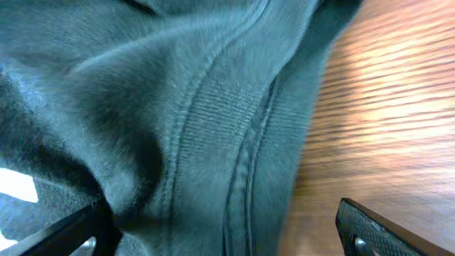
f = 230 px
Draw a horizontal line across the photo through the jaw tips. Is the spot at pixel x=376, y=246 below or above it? below
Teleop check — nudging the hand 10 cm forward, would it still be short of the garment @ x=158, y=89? no
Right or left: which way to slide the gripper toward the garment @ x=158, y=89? left
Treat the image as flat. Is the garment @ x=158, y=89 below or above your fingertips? above
